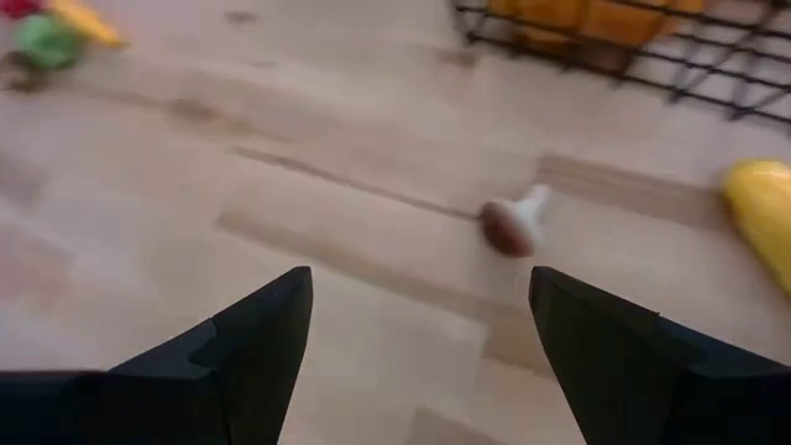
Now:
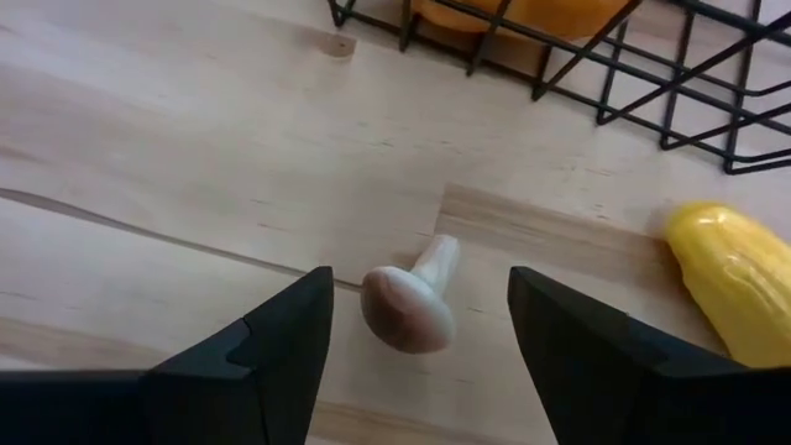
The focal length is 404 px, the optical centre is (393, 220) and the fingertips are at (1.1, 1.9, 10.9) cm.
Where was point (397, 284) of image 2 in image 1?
[502, 210]
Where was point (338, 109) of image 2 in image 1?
[465, 102]
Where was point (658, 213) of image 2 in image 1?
[720, 171]
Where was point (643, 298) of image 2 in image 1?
[702, 237]
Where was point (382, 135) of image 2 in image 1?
[497, 118]
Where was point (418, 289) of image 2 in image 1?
[517, 214]
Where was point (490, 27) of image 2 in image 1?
[570, 39]
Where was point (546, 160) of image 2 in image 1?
[623, 131]
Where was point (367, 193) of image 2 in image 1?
[484, 156]
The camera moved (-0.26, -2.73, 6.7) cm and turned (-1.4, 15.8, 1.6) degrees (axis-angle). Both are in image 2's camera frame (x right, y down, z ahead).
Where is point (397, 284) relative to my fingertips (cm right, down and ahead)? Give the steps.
Match in image 1: (502, 210)
Lens distortion: small
Without the rotation = (502, 210) rotated by (1.4, -15.8, -1.6) degrees = (388, 199)
Parallax in y = 199 - 284 = -85 px
Pixels from centre = 199 - 220 = -21 px
Depth = (focal length * move down - pixels from centre * move ahead) / parallax = (404 * (-2.73) - (-21) * 6.7) / (-85) = (-1102.92 - (-140.7)) / (-85) = -962.22 / (-85) = 11.3 cm
Right of the camera = (x - centre x) * depth / focal length = (397 - 393) * 11.3 / 404 = 0.1 cm
Down from the camera = (y - centre y) * depth / focal length = (284 - 220) * 11.3 / 404 = 1.8 cm
From the fingertips = (right, down, depth) - fingertips = (0.1, 1.8, 11.3) - (1.1, 1.9, 10.9) = (-1.0, -0.1, 0.4) cm
If I closed now, would that point be between the fingertips? yes
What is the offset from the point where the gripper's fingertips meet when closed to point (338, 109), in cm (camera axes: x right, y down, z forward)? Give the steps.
Match in image 1: (465, 102)
Lens distortion: small
Without the rotation = (465, 102) rotated by (1.4, -15.8, -1.6) degrees = (349, 92)
Parallax in y = 92 - 109 = -17 px
Pixels from centre = 92 - 220 = -128 px
Depth = (focal length * move down - pixels from centre * move ahead) / parallax = (404 * (-2.73) - (-128) * 6.7) / (-17) = (-1102.92 - (-857.6)) / (-17) = -245.32 / (-17) = 14.4 cm
Right of the camera = (x - centre x) * depth / focal length = (338 - 393) * 14.4 / 404 = -2.0 cm
Down from the camera = (y - centre y) * depth / focal length = (109 - 220) * 14.4 / 404 = -4.0 cm
From the fingertips = (right, down, depth) - fingertips = (-2.0, -4.0, 14.4) - (1.1, 1.9, 10.9) = (-3.1, -5.9, 3.5) cm
If I closed now, would that point be between the fingertips? no
